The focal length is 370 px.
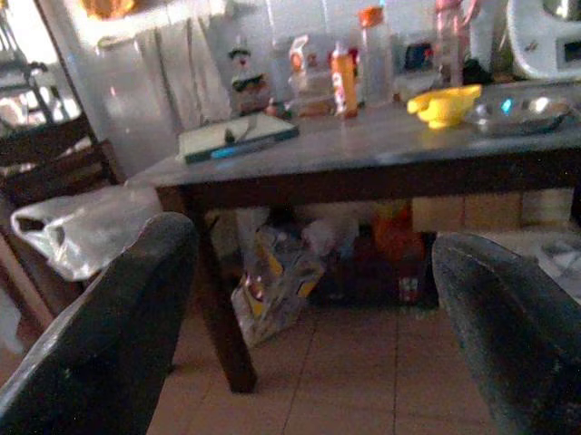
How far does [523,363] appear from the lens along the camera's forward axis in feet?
0.211

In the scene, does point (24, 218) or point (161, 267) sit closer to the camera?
point (161, 267)

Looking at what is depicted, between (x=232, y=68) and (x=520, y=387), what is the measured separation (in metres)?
1.209

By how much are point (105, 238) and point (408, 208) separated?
91.4 centimetres

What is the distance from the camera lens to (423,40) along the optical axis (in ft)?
3.468

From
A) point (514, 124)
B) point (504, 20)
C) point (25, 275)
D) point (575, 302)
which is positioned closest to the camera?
point (575, 302)

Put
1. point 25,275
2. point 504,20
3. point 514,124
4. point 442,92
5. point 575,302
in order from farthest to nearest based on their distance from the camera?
point 25,275 > point 504,20 > point 442,92 > point 514,124 > point 575,302

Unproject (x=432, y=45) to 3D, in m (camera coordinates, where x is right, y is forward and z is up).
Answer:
(0.395, 1.015, 0.471)

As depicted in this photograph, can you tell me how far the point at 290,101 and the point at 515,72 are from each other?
0.599 metres

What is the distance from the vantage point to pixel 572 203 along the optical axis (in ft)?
3.341

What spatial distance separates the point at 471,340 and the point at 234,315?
92.6 centimetres

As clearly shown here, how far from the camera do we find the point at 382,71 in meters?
0.982

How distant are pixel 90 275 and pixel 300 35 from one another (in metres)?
0.970

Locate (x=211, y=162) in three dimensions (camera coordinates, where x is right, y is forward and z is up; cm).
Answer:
(-16.9, 77.6, 11.0)

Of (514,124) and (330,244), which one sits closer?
(514,124)

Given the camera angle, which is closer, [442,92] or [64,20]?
[442,92]

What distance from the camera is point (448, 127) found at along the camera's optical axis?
660mm

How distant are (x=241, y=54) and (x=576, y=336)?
3.954 ft

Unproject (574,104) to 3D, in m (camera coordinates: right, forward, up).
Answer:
(0.477, 0.611, 0.184)

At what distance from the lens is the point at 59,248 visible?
101.3 cm

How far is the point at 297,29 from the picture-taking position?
3.888 feet

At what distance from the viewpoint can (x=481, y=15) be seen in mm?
1014

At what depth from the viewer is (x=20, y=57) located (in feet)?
3.976
